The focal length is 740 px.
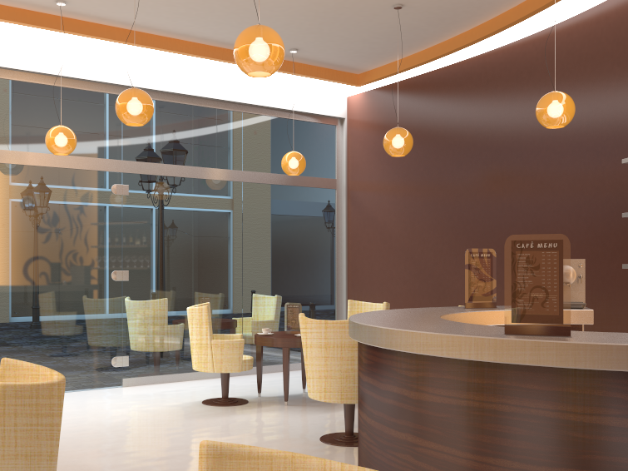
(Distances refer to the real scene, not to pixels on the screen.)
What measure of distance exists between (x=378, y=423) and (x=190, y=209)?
591 centimetres

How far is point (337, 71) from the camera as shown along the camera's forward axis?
9869mm

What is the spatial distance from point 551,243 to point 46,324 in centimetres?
633

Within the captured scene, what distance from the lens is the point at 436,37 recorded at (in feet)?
28.1

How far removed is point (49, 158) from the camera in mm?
8035

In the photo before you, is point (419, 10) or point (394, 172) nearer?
point (419, 10)

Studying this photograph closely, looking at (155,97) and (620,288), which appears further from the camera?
(155,97)

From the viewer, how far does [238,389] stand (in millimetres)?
8304

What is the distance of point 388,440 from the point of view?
3.50 m

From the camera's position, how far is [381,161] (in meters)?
9.91

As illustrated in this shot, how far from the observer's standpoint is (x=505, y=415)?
2.96 meters

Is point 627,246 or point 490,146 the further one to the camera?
point 490,146

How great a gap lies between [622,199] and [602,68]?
1.24 metres

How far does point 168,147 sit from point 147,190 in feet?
1.96

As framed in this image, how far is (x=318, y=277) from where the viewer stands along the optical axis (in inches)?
402

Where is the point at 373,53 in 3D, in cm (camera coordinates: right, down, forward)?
(73, -221, 914)

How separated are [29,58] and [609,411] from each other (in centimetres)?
706

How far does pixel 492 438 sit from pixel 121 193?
6.41 metres

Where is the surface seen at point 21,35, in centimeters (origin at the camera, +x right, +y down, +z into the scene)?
(-312, -213, 784)

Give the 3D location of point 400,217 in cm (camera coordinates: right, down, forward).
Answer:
(111, -23, 958)

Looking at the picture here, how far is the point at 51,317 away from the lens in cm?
799

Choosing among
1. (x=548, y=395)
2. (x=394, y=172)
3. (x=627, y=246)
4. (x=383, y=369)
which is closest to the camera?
(x=548, y=395)

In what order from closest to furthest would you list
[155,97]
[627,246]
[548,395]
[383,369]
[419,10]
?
[548,395], [383,369], [627,246], [419,10], [155,97]
